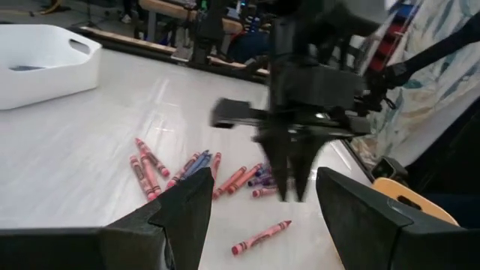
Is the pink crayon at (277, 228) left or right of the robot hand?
Right.

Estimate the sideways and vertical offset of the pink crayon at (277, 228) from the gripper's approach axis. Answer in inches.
1.3 inches to the right, 6.1 inches down.

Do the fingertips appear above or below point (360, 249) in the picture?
Above.

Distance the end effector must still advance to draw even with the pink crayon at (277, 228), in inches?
5.9 inches.

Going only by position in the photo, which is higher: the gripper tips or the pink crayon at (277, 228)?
The gripper tips.

